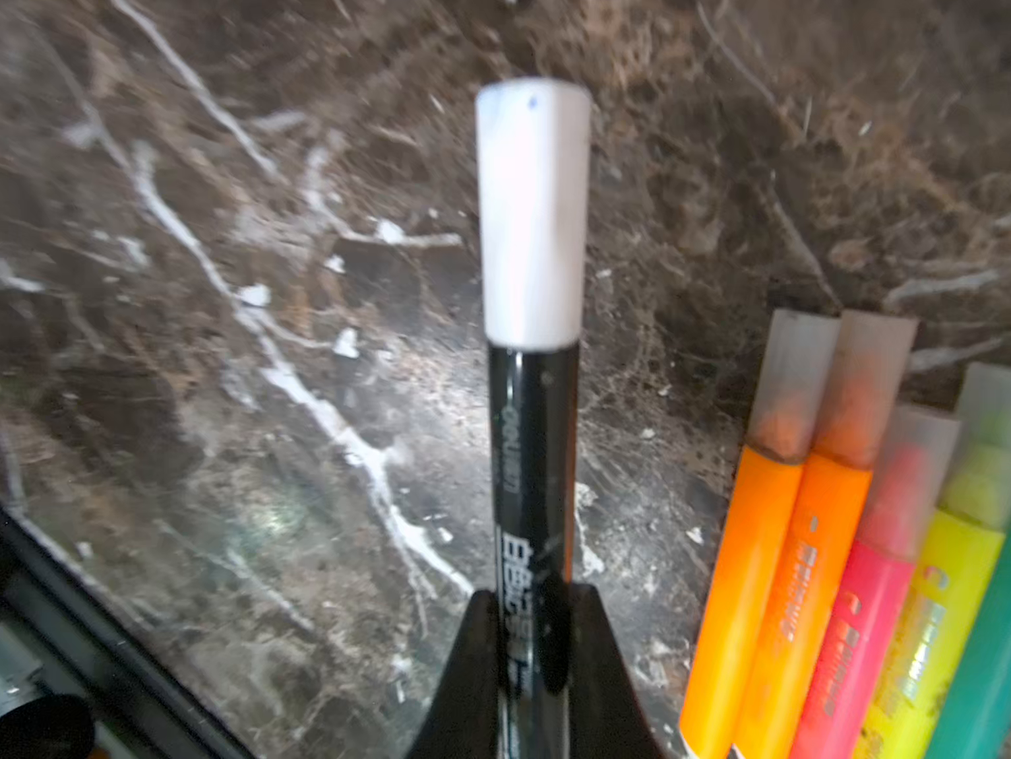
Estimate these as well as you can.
1. Along its longest axis, how long is the cap at <802, 334>? I need it in cm.
3 cm
